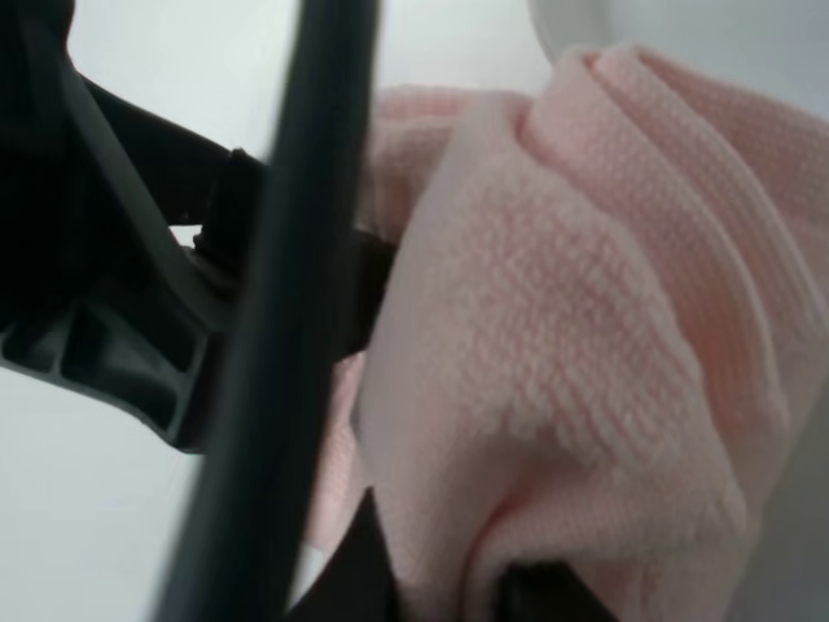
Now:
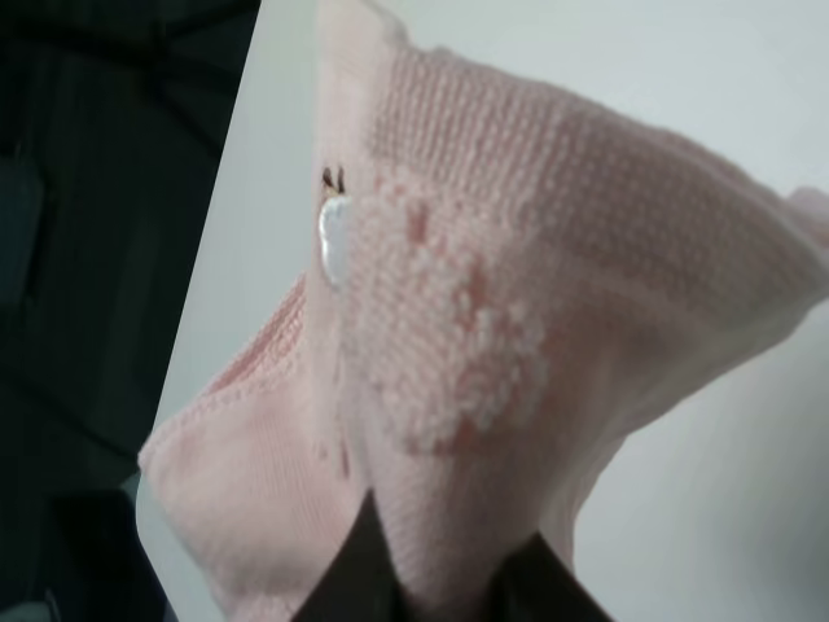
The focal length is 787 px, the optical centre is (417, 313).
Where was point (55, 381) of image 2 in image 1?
out of view
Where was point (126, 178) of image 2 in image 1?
out of view
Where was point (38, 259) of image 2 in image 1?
out of view
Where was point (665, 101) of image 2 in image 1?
out of view
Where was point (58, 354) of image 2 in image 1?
out of view
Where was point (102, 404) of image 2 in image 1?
out of view
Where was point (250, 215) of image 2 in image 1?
out of view
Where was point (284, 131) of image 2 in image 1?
out of view
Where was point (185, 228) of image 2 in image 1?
out of view
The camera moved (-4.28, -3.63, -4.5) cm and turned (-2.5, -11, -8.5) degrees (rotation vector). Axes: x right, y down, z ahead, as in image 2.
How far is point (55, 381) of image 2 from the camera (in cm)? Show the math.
In image 1: out of view, so can't triangulate
Depth ≈ 218.9 cm
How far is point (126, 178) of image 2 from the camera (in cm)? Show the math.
In image 1: out of view, so can't triangulate
Depth ≈ 183.0 cm
